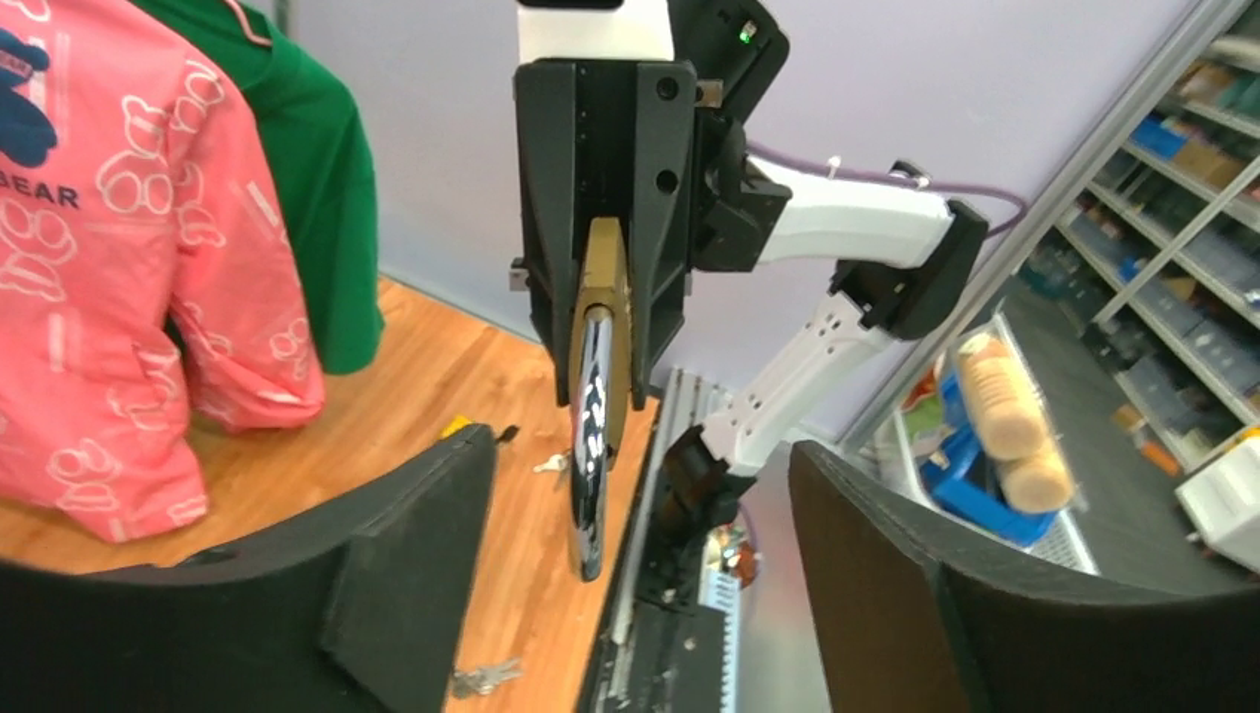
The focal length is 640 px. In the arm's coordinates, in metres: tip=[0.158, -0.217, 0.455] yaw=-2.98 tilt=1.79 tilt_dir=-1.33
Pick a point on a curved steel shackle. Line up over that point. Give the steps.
Curved steel shackle: pixel (592, 431)
Where the gripper would land: below the picture
Offset right in the picture ≈ -0.013 m
Offset up in the picture ≈ -0.006 m, ignoring height (the point only appears above the landing spot because of the viewpoint)
Picture right, in the arm's axes = (cos(yaw), sin(yaw)) = (cos(-2.98), sin(-2.98)) = (-0.987, -0.161)
Picture up, in the arm's axes = (-sin(yaw), cos(yaw)) = (0.161, -0.987)
Move = offset right * picture right + offset up * picture up = -0.013 * (-0.987, -0.161) + (-0.006) * (0.161, -0.987) = (0.012, 0.008) m
Goal = tip + move = (0.158, -0.217) + (0.012, 0.008) = (0.170, -0.209) m
Distance to move = sqrt(0.012^2 + 0.008^2) = 0.014 m
Lined up already (within 0.02 m)? 0.014 < 0.02, so yes
